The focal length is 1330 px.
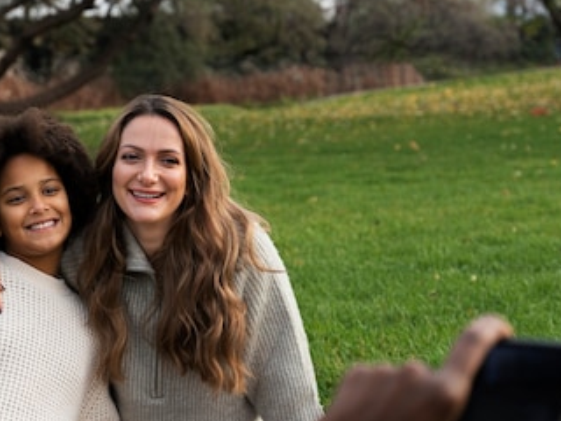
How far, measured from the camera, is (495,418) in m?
1.49

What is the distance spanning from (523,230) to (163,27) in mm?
21842

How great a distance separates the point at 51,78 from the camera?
33.0 metres

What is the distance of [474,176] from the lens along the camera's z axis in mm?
13137

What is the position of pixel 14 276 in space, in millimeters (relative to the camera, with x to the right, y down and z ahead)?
(-817, 202, 4078)

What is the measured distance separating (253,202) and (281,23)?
24907 millimetres

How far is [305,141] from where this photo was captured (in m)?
18.3

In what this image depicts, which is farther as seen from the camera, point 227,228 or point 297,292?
point 297,292

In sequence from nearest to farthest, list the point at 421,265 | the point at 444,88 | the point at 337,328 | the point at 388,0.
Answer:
1. the point at 337,328
2. the point at 421,265
3. the point at 444,88
4. the point at 388,0

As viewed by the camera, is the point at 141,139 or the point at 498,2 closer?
the point at 141,139

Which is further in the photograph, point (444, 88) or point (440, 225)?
point (444, 88)

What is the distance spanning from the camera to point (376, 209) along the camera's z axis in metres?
11.2

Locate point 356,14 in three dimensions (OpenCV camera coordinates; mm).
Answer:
(2309, -5917, 40658)

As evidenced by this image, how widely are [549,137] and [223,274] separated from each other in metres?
12.6

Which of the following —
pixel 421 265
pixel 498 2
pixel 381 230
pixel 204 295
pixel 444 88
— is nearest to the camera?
pixel 204 295

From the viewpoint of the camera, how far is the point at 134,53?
3147 cm

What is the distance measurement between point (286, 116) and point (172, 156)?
1954cm

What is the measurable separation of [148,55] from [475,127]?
1442 cm

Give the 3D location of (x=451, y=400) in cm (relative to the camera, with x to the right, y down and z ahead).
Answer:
(17, 19, 133)

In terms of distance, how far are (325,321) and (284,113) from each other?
1808cm

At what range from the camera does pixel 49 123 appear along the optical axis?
4.21 m

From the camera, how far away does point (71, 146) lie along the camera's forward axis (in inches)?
164

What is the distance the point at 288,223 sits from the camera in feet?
34.9
